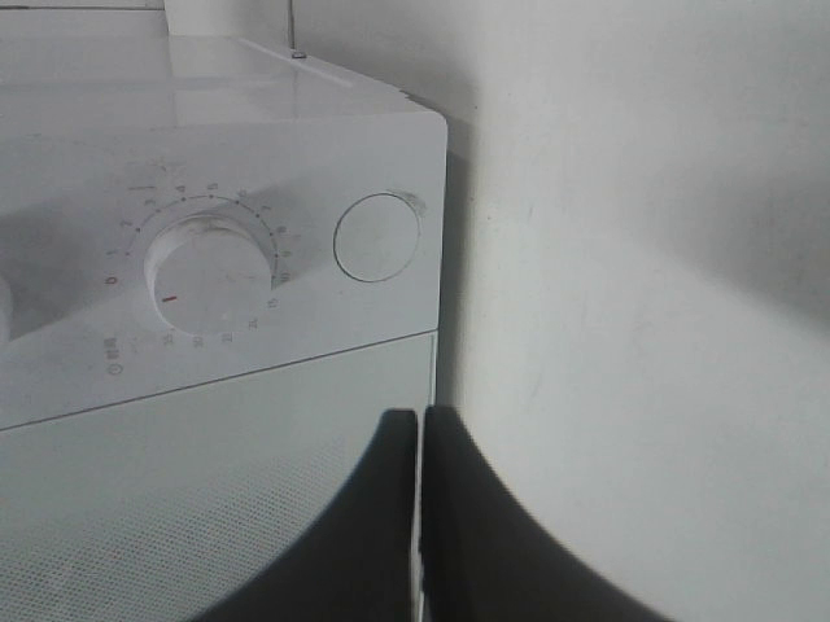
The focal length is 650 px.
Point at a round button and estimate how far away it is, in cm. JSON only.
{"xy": [379, 230], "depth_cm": 24.5}
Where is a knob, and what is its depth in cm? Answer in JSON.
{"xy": [205, 266], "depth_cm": 20.2}
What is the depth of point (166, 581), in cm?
26.4
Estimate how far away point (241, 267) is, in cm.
20.8
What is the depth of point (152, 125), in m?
0.200
